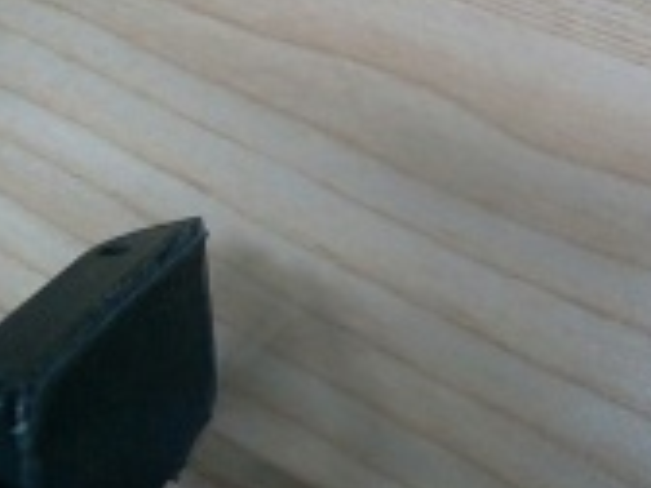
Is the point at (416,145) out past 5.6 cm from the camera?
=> yes
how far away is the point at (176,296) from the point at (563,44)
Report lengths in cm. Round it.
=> 7 cm
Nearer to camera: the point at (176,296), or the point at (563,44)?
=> the point at (176,296)
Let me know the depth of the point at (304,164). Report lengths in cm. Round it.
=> 12 cm
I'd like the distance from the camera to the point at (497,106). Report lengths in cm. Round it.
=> 12 cm
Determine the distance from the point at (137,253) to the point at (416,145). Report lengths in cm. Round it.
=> 5 cm
